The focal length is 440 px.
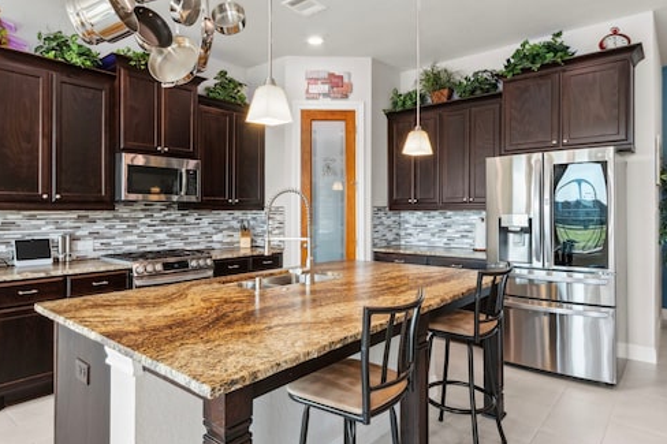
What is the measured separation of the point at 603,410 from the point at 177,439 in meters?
2.83

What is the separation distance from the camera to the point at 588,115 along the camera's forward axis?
364 cm

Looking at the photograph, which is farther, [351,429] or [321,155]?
[321,155]

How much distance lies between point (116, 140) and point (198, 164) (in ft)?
2.55

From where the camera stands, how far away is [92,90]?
3.42 metres

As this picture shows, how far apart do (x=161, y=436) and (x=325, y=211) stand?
3576 millimetres

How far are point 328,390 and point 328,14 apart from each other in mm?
3223

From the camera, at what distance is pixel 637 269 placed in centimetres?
394

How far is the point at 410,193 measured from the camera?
5015 millimetres

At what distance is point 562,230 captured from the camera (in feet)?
11.7

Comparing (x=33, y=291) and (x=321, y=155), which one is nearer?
(x=33, y=291)

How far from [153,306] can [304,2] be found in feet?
9.13

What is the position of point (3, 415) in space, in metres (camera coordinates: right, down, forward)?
(-2.13, 1.25, 2.80)

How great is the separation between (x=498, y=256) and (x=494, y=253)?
0.04 meters

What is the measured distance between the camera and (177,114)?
156 inches

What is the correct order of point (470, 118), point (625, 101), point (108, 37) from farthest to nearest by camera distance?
1. point (470, 118)
2. point (625, 101)
3. point (108, 37)

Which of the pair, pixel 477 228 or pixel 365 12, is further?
pixel 477 228

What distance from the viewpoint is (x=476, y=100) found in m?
4.50

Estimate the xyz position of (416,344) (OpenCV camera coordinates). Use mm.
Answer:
(338, 505, 1831)

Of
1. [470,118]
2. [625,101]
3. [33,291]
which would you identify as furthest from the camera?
[470,118]

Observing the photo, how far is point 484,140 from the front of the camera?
447 centimetres

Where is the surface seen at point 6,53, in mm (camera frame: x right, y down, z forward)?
(-2261, -1162, 2957)

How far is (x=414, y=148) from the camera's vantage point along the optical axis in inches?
113
